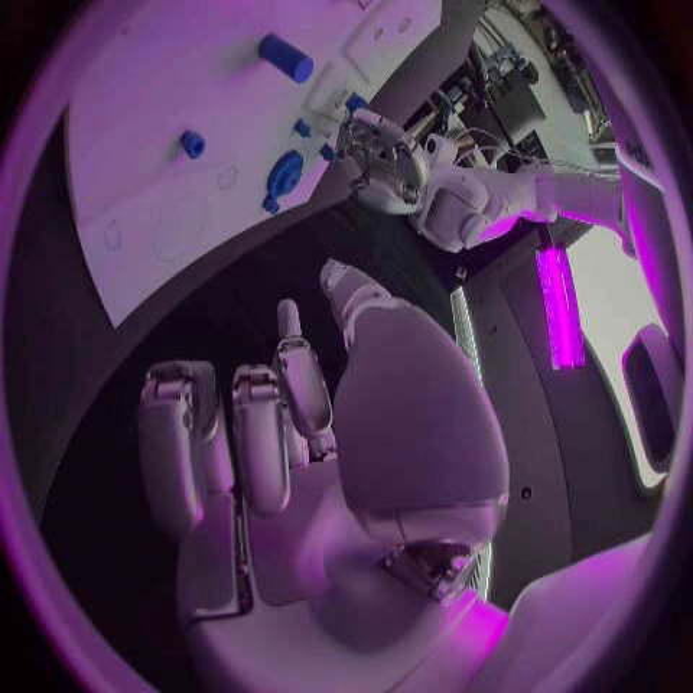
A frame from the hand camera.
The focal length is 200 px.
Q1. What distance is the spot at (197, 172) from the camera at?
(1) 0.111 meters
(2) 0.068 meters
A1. (1)

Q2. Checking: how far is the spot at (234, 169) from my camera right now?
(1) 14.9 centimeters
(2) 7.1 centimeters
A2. (1)

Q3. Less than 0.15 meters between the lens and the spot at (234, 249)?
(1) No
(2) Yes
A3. (1)

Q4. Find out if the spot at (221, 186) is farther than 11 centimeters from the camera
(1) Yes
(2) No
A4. (1)

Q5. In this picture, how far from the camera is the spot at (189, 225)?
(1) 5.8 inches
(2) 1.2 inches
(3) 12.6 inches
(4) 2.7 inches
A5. (1)

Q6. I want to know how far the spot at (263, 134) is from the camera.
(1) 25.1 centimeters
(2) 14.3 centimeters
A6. (2)

